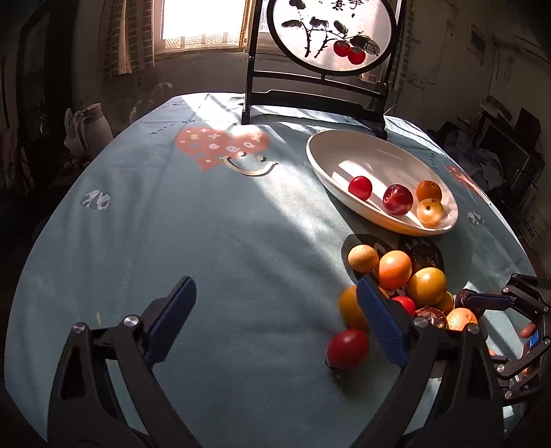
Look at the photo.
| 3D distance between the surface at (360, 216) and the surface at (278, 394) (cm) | 19.9 |
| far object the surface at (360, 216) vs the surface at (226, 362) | surface at (360, 216) |
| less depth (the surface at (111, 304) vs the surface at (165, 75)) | surface at (111, 304) |
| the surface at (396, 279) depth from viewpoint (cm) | 15.8 |
